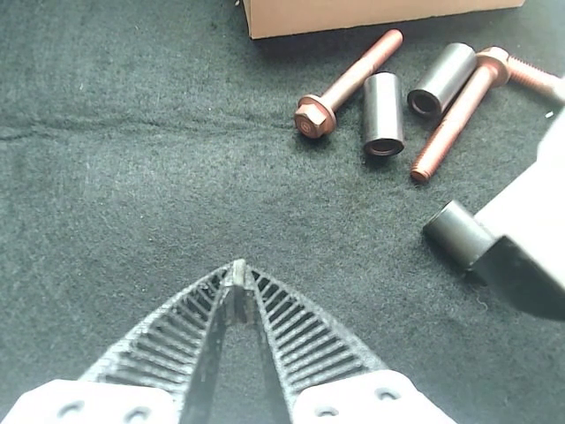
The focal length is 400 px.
Q: How far do you reckon the bolts at [353, 78] is from point [259, 105] in millimeters?
A: 43 mm
Q: Estimate the distance from the camera to point [423, 158]. I need it in millimeters.
A: 171 mm
Q: Quick check: how far is point [163, 77] from the sleeves at [382, 114] in millimeters?
A: 98 mm
